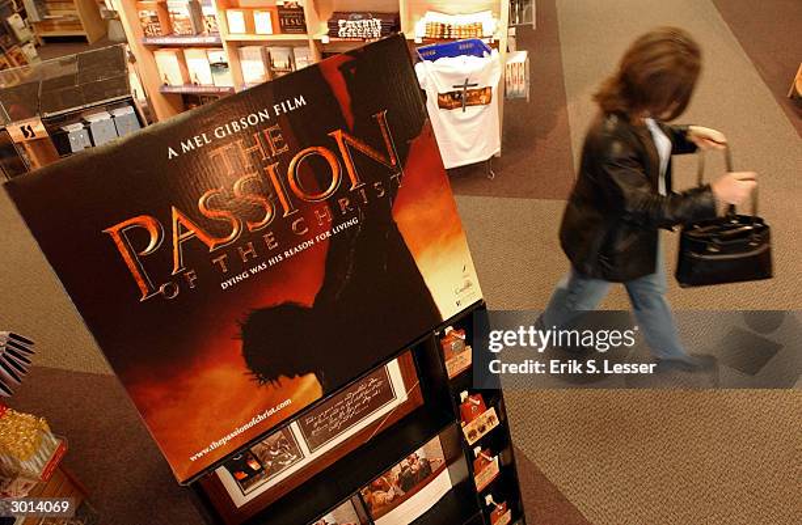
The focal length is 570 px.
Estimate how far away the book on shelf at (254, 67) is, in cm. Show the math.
Edge pixels: (249, 45), (256, 84)
True size ≈ 29.6 cm
Apparent size = sqrt((256 - 249)^2 + (84 - 45)^2) = 40 px
Distance = focal length * true size / apparent size = 570 * 29.6 / 40 = 421.8 cm
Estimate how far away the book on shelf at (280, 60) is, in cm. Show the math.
Edge pixels: (277, 46), (277, 77)
True size ≈ 23.0 cm
Apparent size = 77 - 46 = 31 px
Distance = focal length * true size / apparent size = 570 * 23.0 / 31 = 422.9 cm
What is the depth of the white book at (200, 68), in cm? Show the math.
Edge pixels: (194, 48), (201, 85)
True size ≈ 29.0 cm
Apparent size = sqrt((201 - 194)^2 + (85 - 48)^2) = 38 px
Distance = focal length * true size / apparent size = 570 * 29.0 / 38 = 435.0 cm
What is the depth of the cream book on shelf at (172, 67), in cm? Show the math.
Edge pixels: (170, 48), (170, 86)
True size ≈ 29.5 cm
Apparent size = 86 - 48 = 38 px
Distance = focal length * true size / apparent size = 570 * 29.5 / 38 = 442.5 cm
